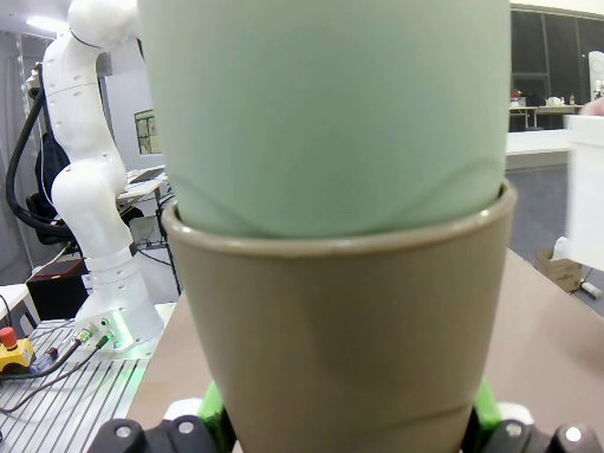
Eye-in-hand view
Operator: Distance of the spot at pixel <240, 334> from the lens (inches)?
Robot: 2.8 inches
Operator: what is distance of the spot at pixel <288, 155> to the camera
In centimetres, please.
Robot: 5.8 centimetres
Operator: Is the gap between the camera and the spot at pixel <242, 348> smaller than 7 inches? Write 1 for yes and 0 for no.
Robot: 1
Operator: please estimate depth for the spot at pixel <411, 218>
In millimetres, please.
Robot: 61 millimetres
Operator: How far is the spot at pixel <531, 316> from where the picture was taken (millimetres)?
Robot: 501 millimetres
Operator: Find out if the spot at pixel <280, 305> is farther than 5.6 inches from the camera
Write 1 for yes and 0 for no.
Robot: 0
